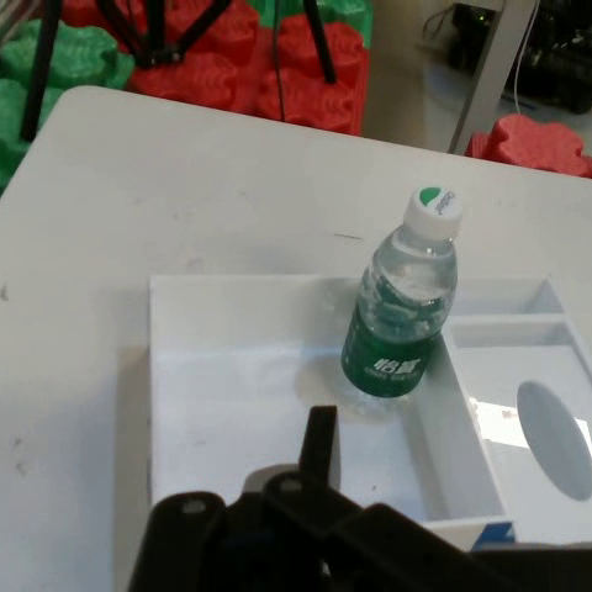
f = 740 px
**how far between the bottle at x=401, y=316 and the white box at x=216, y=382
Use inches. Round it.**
The distance is about 6 inches.

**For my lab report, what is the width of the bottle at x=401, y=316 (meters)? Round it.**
0.06 meters wide.

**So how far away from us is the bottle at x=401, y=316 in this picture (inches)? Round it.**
Somewhere near 18 inches.

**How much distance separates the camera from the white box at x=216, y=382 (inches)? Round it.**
Roughly 21 inches.

